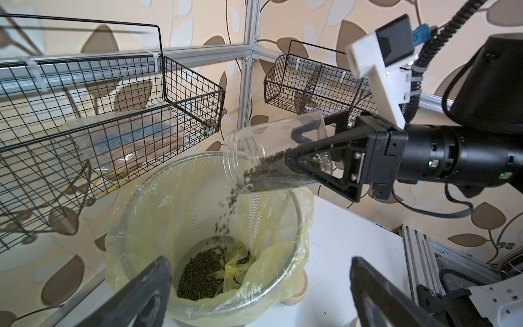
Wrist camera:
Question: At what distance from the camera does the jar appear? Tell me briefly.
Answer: 0.226 m.

